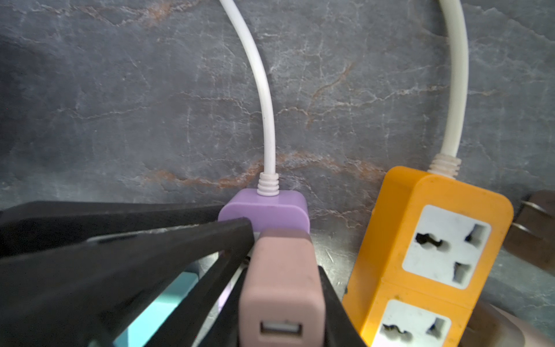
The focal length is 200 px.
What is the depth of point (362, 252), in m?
0.126
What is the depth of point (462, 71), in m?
0.106
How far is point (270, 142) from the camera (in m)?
0.120
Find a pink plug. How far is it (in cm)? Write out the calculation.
Position in the image: (282, 304)
Endpoints: (242, 287), (321, 287)
Apparent size = 321 - 242 = 79 px
Actual size: about 2.4 cm
Distance = focal length * actual size / apparent size = 200 * 2.4 / 79 = 6.1 cm
